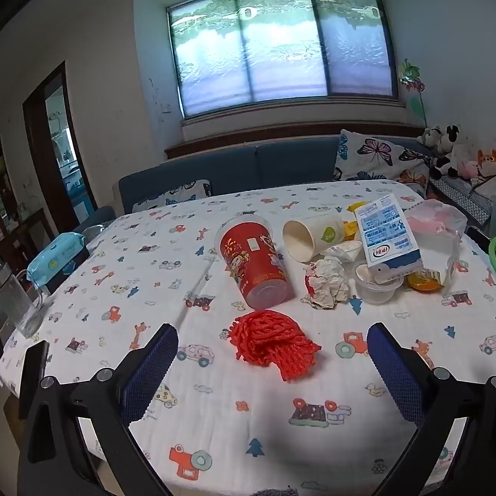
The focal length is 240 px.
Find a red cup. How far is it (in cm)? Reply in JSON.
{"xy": [258, 263], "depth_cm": 28.0}
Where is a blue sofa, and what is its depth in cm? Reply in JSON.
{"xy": [256, 168], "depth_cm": 134.1}
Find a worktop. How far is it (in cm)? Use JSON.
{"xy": [233, 401], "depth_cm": 20.0}
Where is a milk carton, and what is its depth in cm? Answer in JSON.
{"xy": [388, 239], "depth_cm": 25.2}
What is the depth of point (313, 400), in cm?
19.1
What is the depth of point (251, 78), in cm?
163.6
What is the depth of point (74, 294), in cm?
37.7
